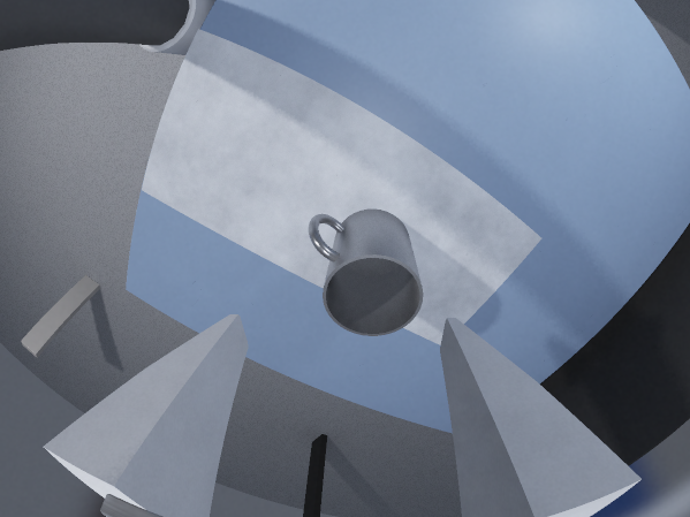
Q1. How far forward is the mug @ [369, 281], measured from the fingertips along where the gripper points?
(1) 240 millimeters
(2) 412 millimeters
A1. 1

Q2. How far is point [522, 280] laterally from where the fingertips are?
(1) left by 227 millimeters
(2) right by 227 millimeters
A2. 2

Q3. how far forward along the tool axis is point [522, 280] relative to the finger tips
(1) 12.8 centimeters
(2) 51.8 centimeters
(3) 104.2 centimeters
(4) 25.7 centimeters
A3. 4

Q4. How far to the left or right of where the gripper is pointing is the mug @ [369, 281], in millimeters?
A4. right by 10 millimeters

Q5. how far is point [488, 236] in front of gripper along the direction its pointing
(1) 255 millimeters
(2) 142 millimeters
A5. 1

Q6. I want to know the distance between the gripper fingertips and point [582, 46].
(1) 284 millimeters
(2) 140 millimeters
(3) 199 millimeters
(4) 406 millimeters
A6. 4

